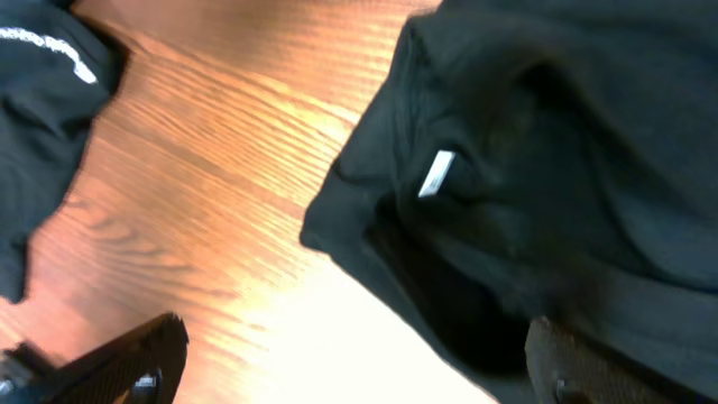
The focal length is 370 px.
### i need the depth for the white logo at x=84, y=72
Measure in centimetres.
Looks like 28.2 cm.

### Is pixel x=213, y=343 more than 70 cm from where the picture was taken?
Nope

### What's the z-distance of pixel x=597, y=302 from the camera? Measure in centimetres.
Around 19.0 cm.

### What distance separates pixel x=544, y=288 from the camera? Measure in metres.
It's roughly 0.196 m from the lens.

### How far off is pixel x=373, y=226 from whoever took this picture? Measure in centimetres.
That's 21.5 cm.

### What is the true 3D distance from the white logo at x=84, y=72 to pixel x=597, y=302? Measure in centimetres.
Somewhere around 38.4 cm.

